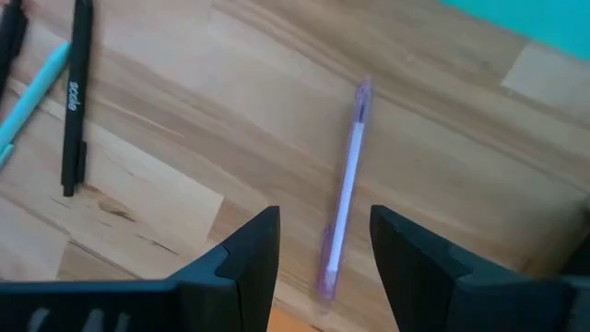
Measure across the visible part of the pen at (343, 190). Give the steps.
Actual size ≈ 14.1 cm
Opposite edges: (322, 298), (366, 79)
Apparent size = √((366 - 322)² + (298 - 79)²) = 223 px
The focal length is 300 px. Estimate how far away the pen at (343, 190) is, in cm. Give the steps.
Depth = focal length × actual size / apparent size = 300 × 14.1 / 223 = 19.0 cm
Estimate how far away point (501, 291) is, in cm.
4.7
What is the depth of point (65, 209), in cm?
22.8
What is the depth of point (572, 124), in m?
0.155
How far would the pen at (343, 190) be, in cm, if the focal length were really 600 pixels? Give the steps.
Depth = focal length × actual size / apparent size = 600 × 14.1 / 223 = 37.9 cm
